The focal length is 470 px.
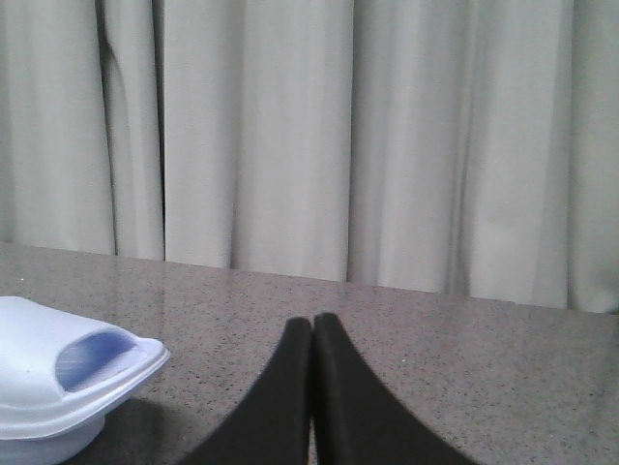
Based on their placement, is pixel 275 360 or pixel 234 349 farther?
pixel 234 349

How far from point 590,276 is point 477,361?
10.86 inches

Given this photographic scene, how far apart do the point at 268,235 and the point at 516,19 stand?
42.6 cm

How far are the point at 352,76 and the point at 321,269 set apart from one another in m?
0.267

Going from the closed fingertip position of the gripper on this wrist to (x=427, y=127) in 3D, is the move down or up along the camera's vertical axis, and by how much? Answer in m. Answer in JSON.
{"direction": "up", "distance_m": 0.155}

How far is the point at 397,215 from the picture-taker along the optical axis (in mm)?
641

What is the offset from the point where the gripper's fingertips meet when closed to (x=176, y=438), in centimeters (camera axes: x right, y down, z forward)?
(-9.6, 11.8, 21.5)

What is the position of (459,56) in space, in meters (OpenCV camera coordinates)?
(0.187, -0.211, 0.609)

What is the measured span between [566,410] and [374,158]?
371mm

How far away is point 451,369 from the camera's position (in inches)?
17.92

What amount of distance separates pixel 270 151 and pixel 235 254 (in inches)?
6.43

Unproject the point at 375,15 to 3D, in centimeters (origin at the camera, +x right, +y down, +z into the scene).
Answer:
(8.1, -26.6, 61.5)

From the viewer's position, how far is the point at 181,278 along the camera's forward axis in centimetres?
63.6

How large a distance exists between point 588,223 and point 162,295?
21.61 inches

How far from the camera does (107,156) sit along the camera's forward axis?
0.692 m

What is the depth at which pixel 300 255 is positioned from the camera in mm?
672

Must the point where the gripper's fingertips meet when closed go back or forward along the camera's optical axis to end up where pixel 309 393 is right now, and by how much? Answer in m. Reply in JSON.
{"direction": "back", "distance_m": 0.033}

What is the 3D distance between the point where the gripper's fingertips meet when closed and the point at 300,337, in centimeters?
1.9

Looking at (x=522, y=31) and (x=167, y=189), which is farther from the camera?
(x=167, y=189)

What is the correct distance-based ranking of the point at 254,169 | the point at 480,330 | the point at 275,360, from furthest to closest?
the point at 254,169 > the point at 480,330 > the point at 275,360

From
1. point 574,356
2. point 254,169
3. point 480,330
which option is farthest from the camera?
point 254,169

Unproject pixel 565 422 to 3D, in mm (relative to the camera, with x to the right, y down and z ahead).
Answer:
(203, 161, 384)

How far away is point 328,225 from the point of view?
25.65 inches

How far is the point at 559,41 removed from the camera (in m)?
0.570

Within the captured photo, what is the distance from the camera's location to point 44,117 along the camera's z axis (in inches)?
26.97

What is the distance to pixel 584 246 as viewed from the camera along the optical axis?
0.630 meters

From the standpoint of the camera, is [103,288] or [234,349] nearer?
[234,349]
